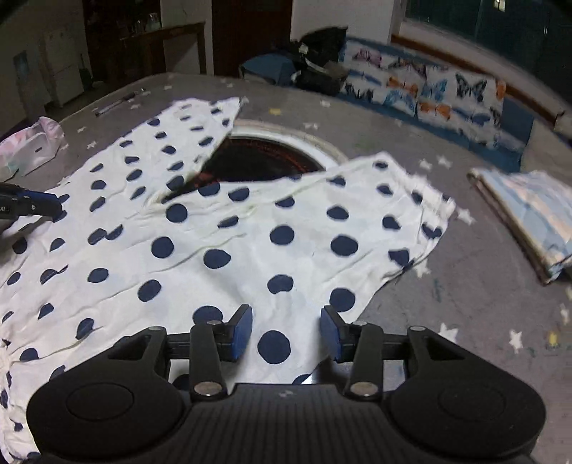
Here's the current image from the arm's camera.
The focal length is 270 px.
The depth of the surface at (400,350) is 3.3 in.
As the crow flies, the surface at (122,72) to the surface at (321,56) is 132.8 in.
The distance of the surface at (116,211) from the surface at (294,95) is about 15.6 in.
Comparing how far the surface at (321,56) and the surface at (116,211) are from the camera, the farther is the surface at (321,56).
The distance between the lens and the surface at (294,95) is 18.0 in.
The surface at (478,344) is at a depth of 6.5 in.
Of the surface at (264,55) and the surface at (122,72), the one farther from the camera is the surface at (122,72).
